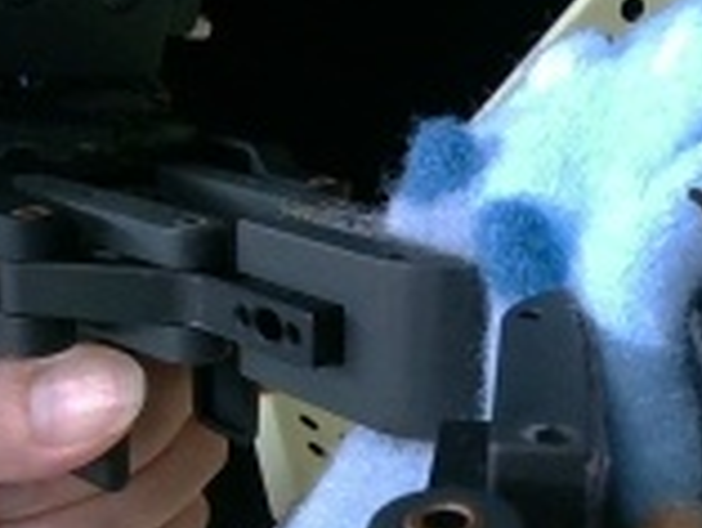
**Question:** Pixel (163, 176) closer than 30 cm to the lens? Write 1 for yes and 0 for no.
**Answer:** 1

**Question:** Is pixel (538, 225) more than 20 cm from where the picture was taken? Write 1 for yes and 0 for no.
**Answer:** 0

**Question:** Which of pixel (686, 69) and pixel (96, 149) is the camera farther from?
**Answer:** pixel (96, 149)

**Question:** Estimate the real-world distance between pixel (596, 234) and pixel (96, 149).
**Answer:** 11.0 cm

